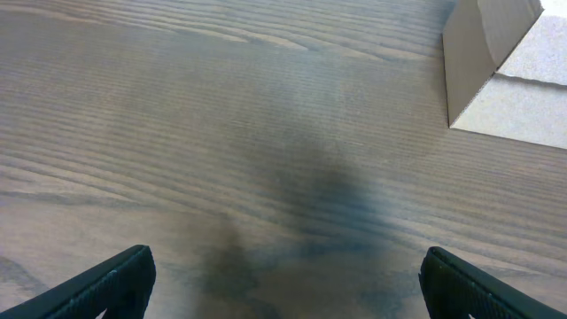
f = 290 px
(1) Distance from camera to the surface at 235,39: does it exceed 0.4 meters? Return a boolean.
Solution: false
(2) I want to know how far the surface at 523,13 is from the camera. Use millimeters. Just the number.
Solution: 163
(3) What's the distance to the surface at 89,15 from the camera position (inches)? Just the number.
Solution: 12.1
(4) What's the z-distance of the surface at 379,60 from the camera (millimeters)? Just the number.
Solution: 276
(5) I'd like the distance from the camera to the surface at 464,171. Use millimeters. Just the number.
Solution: 214
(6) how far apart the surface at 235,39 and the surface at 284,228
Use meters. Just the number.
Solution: 0.200
